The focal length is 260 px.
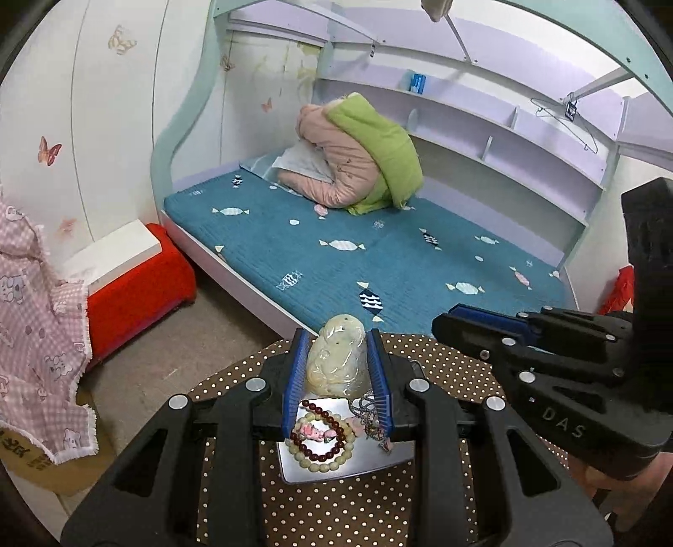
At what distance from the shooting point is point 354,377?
111 millimetres

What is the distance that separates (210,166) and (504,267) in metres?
1.622

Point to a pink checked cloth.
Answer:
[38,328]

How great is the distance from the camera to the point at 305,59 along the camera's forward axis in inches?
49.46

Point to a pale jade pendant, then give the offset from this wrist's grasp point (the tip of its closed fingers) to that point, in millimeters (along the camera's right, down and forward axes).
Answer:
[335, 358], offset (-1, 6, -15)

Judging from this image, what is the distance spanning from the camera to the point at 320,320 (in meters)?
0.704

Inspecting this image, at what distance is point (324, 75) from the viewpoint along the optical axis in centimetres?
140.7

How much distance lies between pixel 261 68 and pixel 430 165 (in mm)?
1159

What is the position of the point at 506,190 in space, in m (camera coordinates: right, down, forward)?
(0.975, -0.463, 1.202)

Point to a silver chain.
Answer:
(370,415)

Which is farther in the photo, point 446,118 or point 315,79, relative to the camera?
point 315,79

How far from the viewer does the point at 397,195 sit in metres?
1.193

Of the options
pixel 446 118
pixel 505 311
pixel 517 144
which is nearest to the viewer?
pixel 505 311

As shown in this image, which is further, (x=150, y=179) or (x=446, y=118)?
(x=446, y=118)

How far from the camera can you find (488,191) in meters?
1.273

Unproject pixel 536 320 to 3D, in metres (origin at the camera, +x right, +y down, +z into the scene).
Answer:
(0.117, 0.029, 0.116)

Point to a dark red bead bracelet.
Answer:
(324, 452)

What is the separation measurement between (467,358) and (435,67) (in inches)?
61.52

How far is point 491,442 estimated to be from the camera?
0.050 m

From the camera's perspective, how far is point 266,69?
1.104m

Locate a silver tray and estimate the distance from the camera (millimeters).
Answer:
[337,469], 196 millimeters

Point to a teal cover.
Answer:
(358, 236)

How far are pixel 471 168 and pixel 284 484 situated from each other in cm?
158.4
